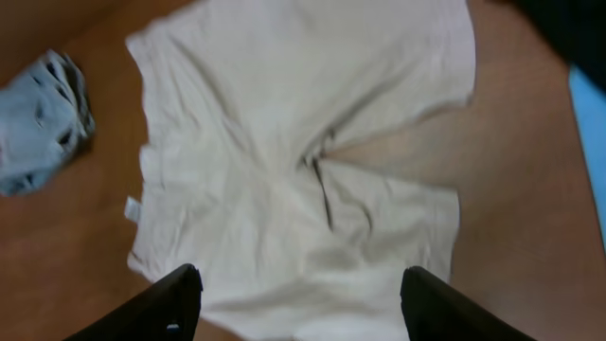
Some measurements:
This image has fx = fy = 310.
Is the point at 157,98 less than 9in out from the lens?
no
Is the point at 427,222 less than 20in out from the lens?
yes
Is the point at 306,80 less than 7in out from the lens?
no
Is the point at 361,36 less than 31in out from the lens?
yes
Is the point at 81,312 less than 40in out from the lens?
yes
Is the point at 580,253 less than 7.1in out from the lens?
no
